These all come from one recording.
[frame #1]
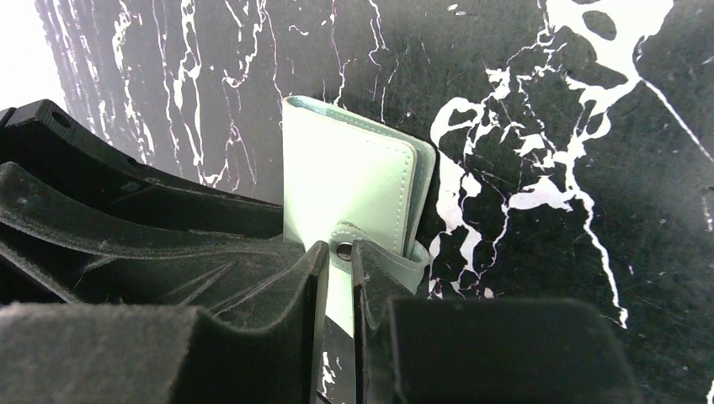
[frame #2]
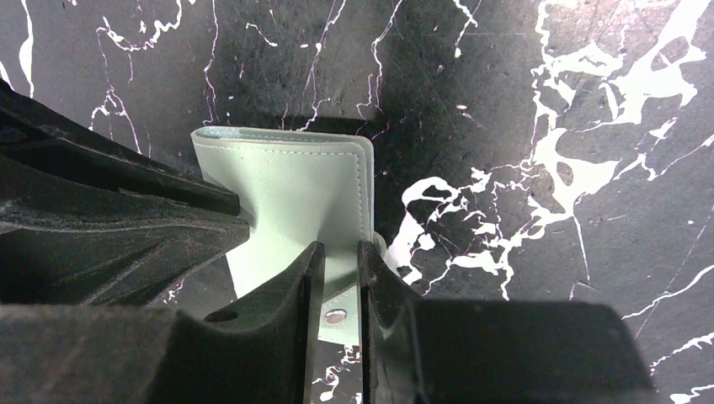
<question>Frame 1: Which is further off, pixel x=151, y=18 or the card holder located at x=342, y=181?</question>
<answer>pixel x=151, y=18</answer>
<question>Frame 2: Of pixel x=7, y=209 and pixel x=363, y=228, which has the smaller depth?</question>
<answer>pixel x=7, y=209</answer>
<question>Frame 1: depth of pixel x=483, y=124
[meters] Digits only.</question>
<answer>0.122</answer>
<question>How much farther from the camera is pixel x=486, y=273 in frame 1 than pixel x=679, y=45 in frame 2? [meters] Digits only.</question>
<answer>0.039</answer>
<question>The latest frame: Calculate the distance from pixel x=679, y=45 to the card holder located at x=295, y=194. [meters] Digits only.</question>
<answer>0.129</answer>
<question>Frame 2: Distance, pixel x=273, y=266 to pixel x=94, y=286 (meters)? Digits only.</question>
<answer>0.076</answer>
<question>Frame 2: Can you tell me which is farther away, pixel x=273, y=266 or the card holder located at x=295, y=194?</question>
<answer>pixel x=273, y=266</answer>
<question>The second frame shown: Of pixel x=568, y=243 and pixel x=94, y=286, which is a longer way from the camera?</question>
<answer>pixel x=568, y=243</answer>
